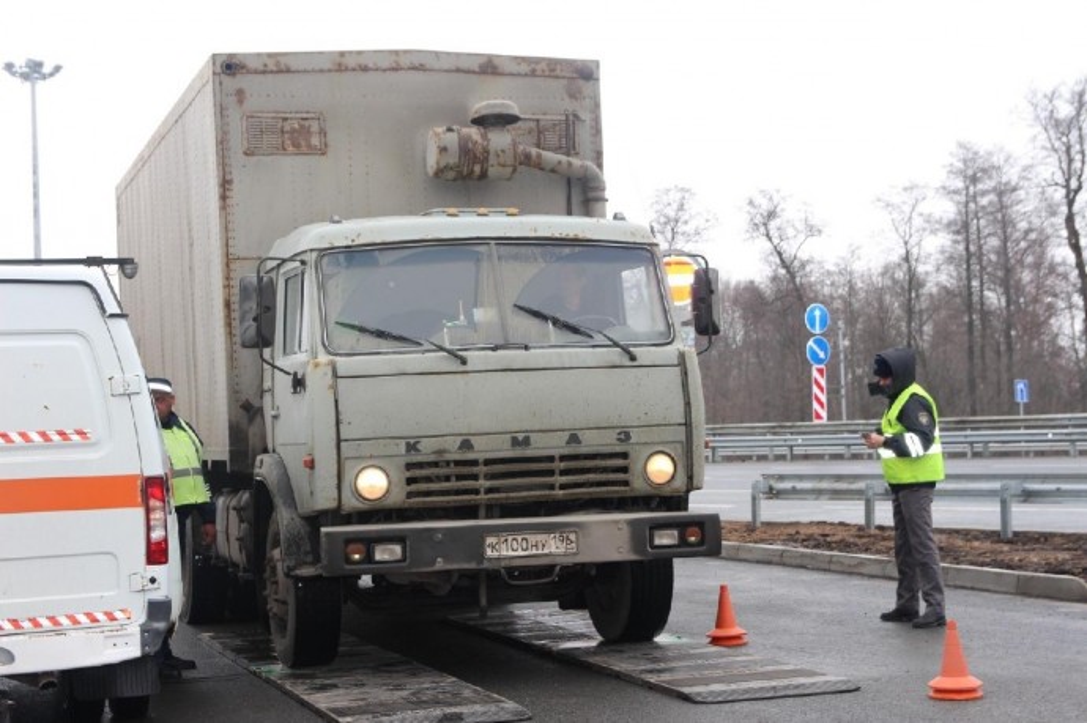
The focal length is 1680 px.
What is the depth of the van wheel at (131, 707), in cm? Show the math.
Edge pixels: (108, 706), (150, 702)
True size ≈ 21.9 cm
Apparent size = √((150 - 108)² + (706 - 702)²) = 42 px
Distance = focal length · true size / apparent size = 1680 · 21.9 / 42 = 876.0 cm
